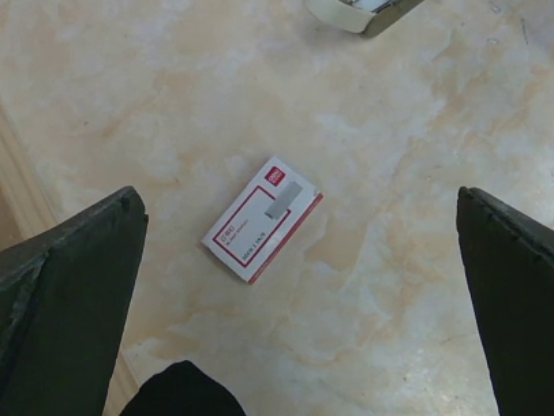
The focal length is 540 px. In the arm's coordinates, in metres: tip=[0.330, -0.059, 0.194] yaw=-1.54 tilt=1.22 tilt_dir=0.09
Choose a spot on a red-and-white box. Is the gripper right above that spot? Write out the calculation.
Red-and-white box: at (280, 198)
Where the gripper would land: (347, 268)
Offset right in the image ≈ -0.038 m
Offset up in the image ≈ 0.040 m
Image right, in the arm's axes = (cos(yaw), sin(yaw)) = (cos(-1.54), sin(-1.54)) = (0.031, -1.000)
Image up, in the arm's axes = (-sin(yaw), cos(yaw)) = (1.000, 0.031)
Move = offset right × image right + offset up × image up = -0.038 × (0.031, -1.000) + 0.040 × (1.000, 0.031) = (0.039, 0.039) m
Target = tip + move = (0.330, -0.059) + (0.039, 0.039) = (0.369, -0.020) m
Distance to move = √(0.039² + 0.039²) = 0.055 m
Lined up (within 0.02 m)? 0.055 ≥ 0.02, so no
